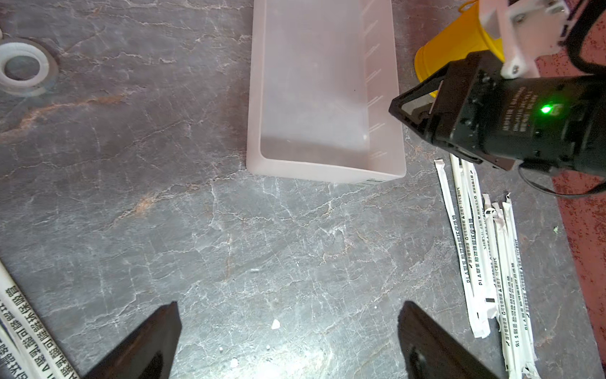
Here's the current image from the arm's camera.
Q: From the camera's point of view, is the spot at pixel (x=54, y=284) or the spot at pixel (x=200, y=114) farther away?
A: spot at pixel (x=200, y=114)
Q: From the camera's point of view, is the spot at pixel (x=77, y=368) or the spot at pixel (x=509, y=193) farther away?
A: spot at pixel (x=509, y=193)
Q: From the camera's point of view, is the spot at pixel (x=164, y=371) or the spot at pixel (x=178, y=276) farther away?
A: spot at pixel (x=178, y=276)
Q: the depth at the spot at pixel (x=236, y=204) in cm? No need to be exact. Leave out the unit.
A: 25
